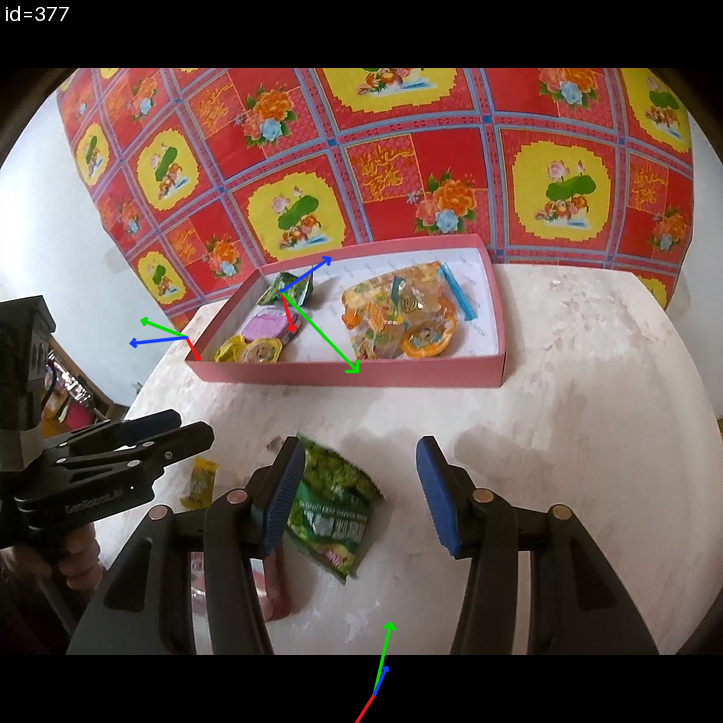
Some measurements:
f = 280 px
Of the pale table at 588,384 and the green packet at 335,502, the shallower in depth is the green packet.
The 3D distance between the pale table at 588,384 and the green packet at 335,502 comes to 175 mm.
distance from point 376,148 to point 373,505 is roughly 291 mm
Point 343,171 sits 225 mm from the camera.
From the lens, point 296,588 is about 116 mm away.
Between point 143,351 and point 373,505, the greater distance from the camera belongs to point 143,351.
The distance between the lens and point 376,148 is 200 mm.
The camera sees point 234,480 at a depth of 174 mm.
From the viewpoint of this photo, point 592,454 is 115 mm away.
